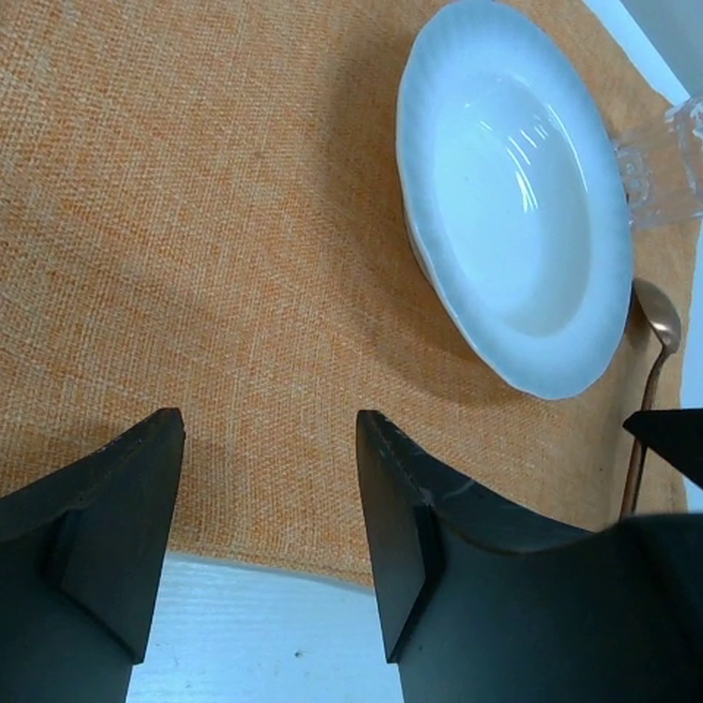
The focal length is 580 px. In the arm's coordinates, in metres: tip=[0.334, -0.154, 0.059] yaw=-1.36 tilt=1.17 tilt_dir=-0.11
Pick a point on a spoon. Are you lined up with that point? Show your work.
Spoon: at (658, 308)
Going straight down, the gripper lands at: (203, 429)
Gap right in the image ≈ 0.308 m
Gap up in the image ≈ 0.082 m
Image right, in the arm's axes = (cos(yaw), sin(yaw)) = (cos(-1.36), sin(-1.36)) = (0.209, -0.978)
Image up, in the arm's axes = (-sin(yaw), cos(yaw)) = (0.978, 0.209)
Move = gap right * image right + gap up * image up = 0.308 * (0.209, -0.978) + 0.082 * (0.978, 0.209) = (0.145, -0.284) m
New position = tip + move = (0.334, -0.154) + (0.145, -0.284) = (0.479, -0.438) m
Distance to move = sqrt(0.145^2 + (-0.284)^2) = 0.319 m
Lined up (within 0.02 m)? 0.319 >= 0.02, so no
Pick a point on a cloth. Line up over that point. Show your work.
Cloth: at (131, 213)
Going straight down, the gripper lands at: (203, 429)
Gap right in the image ≈ -0.027 m
Gap up in the image ≈ 0.066 m
Image right, in the arm's axes = (cos(yaw), sin(yaw)) = (cos(-1.36), sin(-1.36)) = (0.209, -0.978)
Image up, in the arm's axes = (-sin(yaw), cos(yaw)) = (0.978, 0.209)
Move = gap right * image right + gap up * image up = -0.027 * (0.209, -0.978) + 0.066 * (0.978, 0.209) = (0.059, 0.040) m
New position = tip + move = (0.334, -0.154) + (0.059, 0.040) = (0.393, -0.114) m
Distance to move = sqrt(0.059^2 + 0.040^2) = 0.071 m
Lined up already (within 0.02 m)? 0.071 >= 0.02, so no
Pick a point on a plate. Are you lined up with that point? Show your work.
Plate: at (516, 204)
Going straight down, the gripper lands at: (203, 429)
Gap right in the image ≈ 0.174 m
Gap up in the image ≈ 0.121 m
Image right, in the arm's axes = (cos(yaw), sin(yaw)) = (cos(-1.36), sin(-1.36)) = (0.209, -0.978)
Image up, in the arm's axes = (-sin(yaw), cos(yaw)) = (0.978, 0.209)
Move = gap right * image right + gap up * image up = 0.174 * (0.209, -0.978) + 0.121 * (0.978, 0.209) = (0.155, -0.145) m
New position = tip + move = (0.334, -0.154) + (0.155, -0.145) = (0.489, -0.299) m
Distance to move = sqrt(0.155^2 + (-0.145)^2) = 0.212 m
Lined up (within 0.02 m)? 0.212 >= 0.02, so no
